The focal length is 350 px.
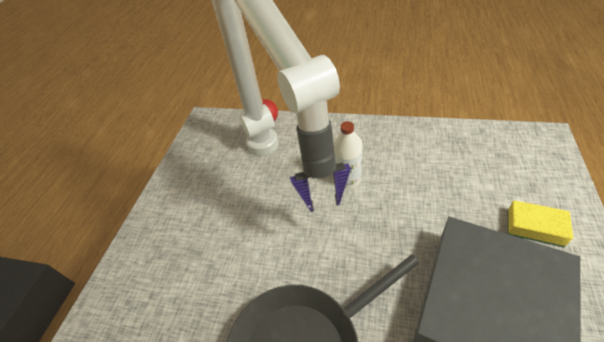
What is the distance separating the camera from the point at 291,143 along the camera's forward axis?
3.310 feet

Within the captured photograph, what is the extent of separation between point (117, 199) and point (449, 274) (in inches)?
70.79

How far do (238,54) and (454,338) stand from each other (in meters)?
0.682

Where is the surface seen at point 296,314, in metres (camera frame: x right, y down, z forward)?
(-0.011, 0.284, 0.686)

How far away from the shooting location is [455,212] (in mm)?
801

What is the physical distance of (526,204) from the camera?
2.465 feet

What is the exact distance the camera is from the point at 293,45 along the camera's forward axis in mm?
529

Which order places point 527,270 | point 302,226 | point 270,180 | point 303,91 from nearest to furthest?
1. point 303,91
2. point 527,270
3. point 302,226
4. point 270,180

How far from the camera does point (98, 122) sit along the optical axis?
2.379 metres

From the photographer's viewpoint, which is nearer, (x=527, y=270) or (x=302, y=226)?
(x=527, y=270)

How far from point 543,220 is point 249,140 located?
729 mm

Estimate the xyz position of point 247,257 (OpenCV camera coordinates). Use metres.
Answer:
(-0.123, 0.196, 0.784)

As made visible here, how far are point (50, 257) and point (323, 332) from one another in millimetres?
1646

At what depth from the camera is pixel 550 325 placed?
55.7 centimetres

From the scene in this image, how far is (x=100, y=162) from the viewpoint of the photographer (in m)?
2.112

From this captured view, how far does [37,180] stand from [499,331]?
2429mm

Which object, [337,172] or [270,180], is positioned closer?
[337,172]

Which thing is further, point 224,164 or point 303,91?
point 224,164

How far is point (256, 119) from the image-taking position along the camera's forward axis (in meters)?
0.907

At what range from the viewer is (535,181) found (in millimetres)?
833

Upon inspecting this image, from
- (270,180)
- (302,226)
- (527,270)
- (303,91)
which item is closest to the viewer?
(303,91)

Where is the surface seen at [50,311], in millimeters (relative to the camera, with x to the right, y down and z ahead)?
(-1066, 593, 1469)

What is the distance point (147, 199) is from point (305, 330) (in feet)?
1.801
